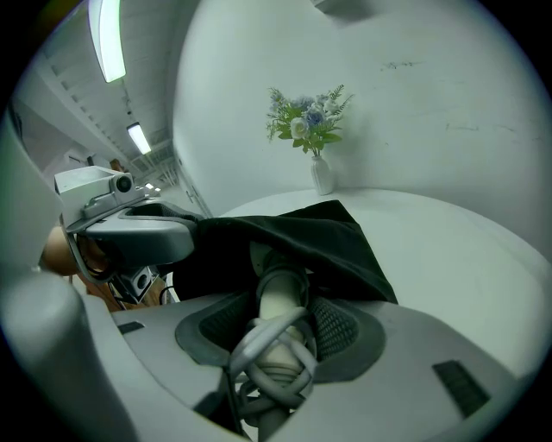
distance camera to the spot at pixel column 357, row 166: 34.7 cm
measured depth of the spot at pixel column 354, row 179: 37.7 cm
range to the spot at pixel column 314, row 152: 37.4 cm
distance between the spot at pixel column 281, row 208 and the spot at pixel column 341, row 200: 21.6 cm
